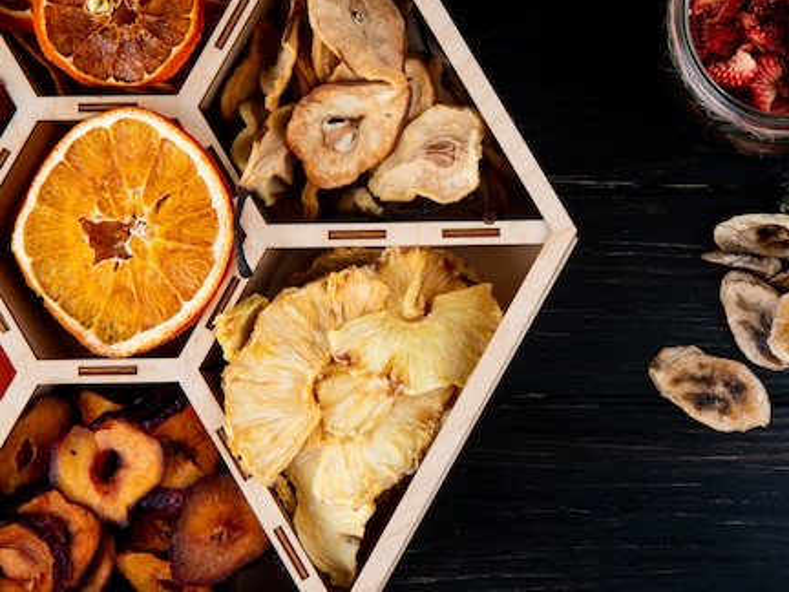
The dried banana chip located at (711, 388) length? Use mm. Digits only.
44
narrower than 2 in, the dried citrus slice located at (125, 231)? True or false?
false
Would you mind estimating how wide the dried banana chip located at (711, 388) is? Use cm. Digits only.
2.3
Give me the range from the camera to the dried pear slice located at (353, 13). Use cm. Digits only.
55.5
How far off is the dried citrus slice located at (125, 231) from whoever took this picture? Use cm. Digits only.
56.9
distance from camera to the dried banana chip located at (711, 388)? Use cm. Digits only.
63.3
